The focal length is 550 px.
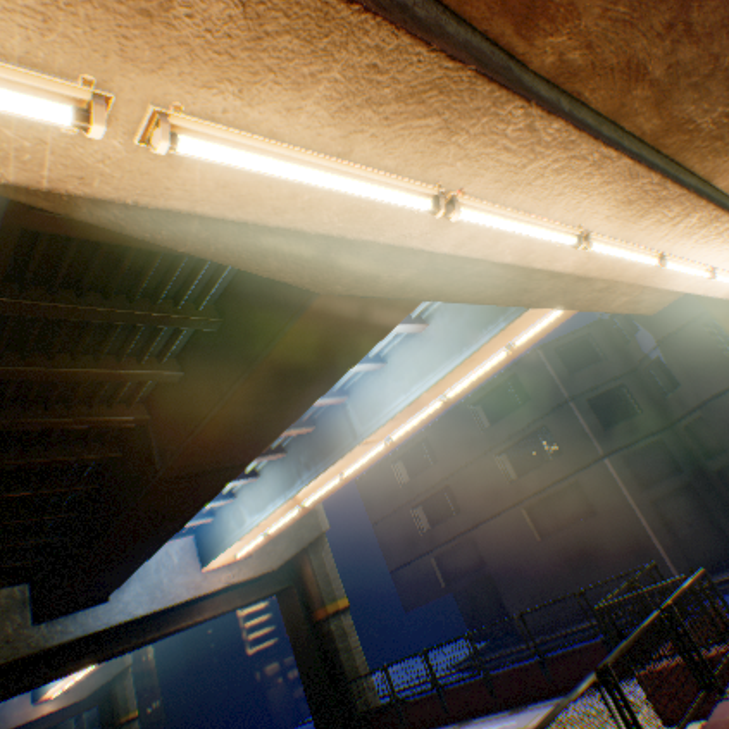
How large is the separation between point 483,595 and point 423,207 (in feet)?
123

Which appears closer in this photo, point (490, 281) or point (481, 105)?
point (481, 105)

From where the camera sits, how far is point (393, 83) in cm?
287

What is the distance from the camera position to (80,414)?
11069 mm

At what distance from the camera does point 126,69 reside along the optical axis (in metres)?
2.28

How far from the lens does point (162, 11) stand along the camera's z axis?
6.90ft

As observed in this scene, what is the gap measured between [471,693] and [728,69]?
19.5 meters

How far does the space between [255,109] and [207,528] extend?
20853mm

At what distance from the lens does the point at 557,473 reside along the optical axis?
92.0ft

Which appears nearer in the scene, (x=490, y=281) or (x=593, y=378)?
(x=490, y=281)

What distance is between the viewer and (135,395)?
1143cm

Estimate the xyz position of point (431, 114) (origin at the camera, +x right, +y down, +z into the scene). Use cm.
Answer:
(41, -154, 319)

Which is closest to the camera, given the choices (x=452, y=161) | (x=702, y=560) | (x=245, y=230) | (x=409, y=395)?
(x=452, y=161)

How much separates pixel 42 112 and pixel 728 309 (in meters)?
14.4

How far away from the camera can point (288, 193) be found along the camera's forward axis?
3.36 m

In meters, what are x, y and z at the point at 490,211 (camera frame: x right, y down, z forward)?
(1.04, -1.28, 4.41)

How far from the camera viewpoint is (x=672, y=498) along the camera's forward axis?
1008 inches

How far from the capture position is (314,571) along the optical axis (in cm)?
2509

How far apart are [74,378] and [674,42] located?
9.73 m

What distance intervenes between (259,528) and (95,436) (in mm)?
8403

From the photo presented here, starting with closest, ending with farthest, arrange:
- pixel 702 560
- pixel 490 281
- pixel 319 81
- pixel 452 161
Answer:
pixel 319 81
pixel 452 161
pixel 490 281
pixel 702 560

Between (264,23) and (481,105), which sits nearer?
(264,23)

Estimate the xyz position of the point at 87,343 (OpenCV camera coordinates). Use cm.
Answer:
(-460, -40, 934)
